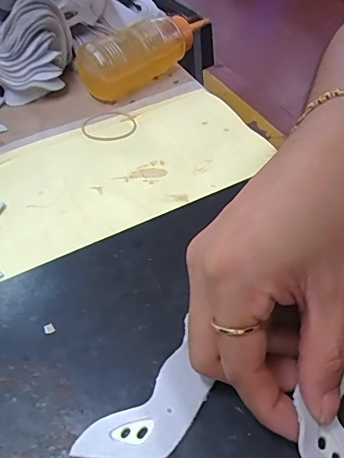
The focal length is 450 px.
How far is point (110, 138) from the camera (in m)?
0.393
